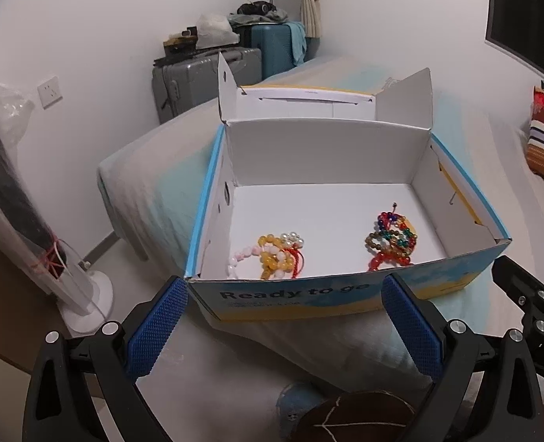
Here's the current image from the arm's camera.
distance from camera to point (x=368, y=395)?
About 0.221 meters
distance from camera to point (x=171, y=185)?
About 0.409 meters
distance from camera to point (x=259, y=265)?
About 0.301 meters
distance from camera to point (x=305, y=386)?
About 0.570 meters
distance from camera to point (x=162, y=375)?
About 0.622 meters
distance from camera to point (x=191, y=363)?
About 0.661 meters
